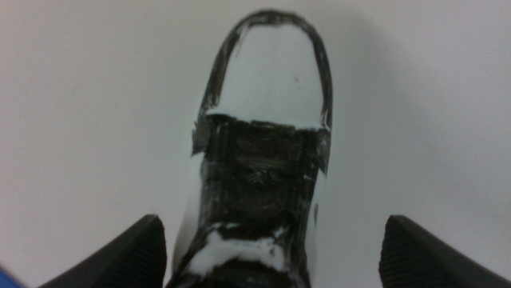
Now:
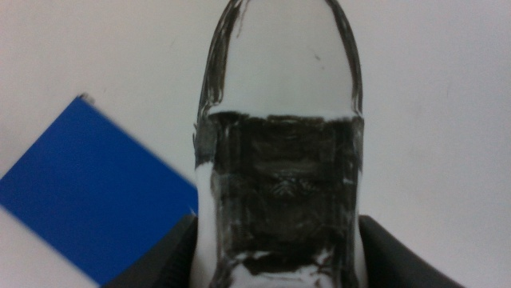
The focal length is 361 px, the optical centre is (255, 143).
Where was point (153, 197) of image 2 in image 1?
out of view
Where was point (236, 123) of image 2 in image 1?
moved
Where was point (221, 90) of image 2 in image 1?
moved
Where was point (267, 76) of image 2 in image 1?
moved
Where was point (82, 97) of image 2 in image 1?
out of view
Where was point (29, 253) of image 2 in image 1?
out of view
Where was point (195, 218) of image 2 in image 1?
on the gripper
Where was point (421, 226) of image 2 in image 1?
out of view
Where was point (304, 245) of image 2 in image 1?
on the gripper
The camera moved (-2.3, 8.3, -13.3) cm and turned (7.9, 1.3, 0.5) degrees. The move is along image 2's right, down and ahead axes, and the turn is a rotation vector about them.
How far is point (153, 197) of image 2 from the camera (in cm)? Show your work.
Same point in image 1: out of view, so can't triangulate
Estimated depth ≈ 26.8 cm
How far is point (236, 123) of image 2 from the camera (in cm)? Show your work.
Same point in image 1: it moved, so can't triangulate
Estimated depth ≈ 8.6 cm
